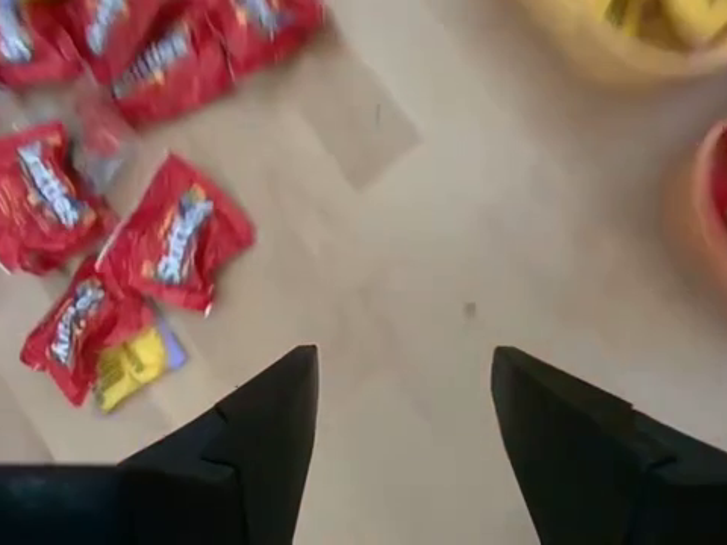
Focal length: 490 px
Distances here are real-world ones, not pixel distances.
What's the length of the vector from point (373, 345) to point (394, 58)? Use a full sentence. The segment joining point (373, 345) and point (394, 58) has a length of 0.165 meters.
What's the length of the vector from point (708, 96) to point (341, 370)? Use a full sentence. The segment joining point (708, 96) and point (341, 370) has a length of 0.243 meters.
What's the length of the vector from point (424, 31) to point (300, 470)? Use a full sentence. The segment joining point (424, 31) and point (300, 470) has a length of 0.256 meters.
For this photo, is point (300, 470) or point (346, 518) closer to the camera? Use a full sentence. Comparing how far point (300, 470) and point (346, 518) are from the camera, the nearer is point (300, 470).
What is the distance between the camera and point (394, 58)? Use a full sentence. Point (394, 58) sits 0.277 meters from the camera.
